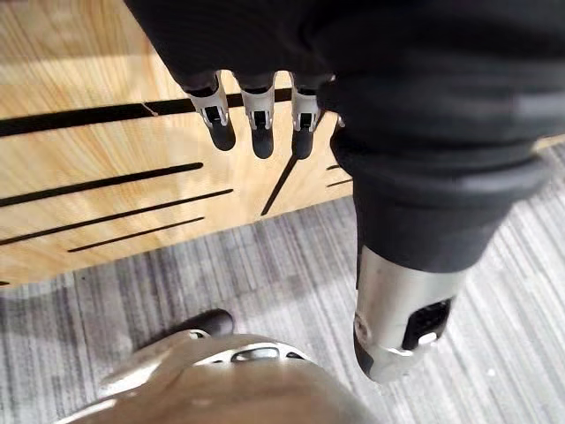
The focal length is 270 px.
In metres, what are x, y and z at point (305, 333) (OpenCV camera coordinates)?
(0.038, 0.282, 0.665)

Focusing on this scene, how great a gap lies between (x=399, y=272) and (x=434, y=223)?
0.02 m

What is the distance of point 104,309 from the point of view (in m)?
0.58

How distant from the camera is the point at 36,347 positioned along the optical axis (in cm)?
53.2

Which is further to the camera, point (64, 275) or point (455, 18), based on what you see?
point (64, 275)

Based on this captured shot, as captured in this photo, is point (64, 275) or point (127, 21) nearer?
point (127, 21)

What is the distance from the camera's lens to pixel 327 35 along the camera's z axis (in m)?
0.06

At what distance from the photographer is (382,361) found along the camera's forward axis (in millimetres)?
99

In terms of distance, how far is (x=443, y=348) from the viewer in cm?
74.7

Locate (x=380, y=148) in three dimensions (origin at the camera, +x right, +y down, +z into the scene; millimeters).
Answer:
(20, -16, 60)

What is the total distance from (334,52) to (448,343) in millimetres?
910

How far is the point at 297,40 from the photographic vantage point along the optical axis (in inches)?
2.51

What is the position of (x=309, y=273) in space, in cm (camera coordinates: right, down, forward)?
(5.3, 14.4, 72.1)

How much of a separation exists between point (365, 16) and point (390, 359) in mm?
102

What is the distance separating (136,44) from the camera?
169 mm

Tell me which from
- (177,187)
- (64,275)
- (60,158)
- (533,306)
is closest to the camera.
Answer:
(60,158)

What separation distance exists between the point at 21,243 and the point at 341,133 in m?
0.46

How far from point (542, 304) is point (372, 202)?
1184 millimetres

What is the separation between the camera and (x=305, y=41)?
0.204ft

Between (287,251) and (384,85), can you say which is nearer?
(384,85)

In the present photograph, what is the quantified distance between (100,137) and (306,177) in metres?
0.34

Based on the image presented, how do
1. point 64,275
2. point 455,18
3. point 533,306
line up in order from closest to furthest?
1. point 455,18
2. point 64,275
3. point 533,306

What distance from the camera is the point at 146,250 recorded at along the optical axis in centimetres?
56.5
